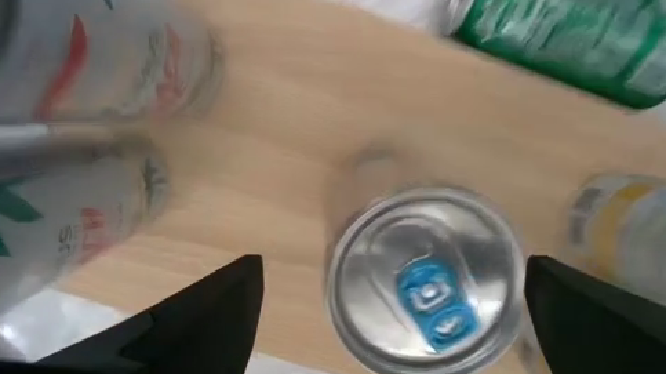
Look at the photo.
- Depth of point (652, 167) minus depth of the upright blue can located at (426, 286)? Report lengths in centimetres. Round it. Answer in JSON.
- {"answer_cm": 13}
- Depth of point (93, 196) minus depth of point (378, 344)? Report lengths in centimetres. Round it. Answer in JSON.
- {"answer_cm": 5}
- Depth of point (560, 246) minus depth of point (4, 278)? Report lengths in centimetres. Round it. Answer in JSON.
- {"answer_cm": 13}
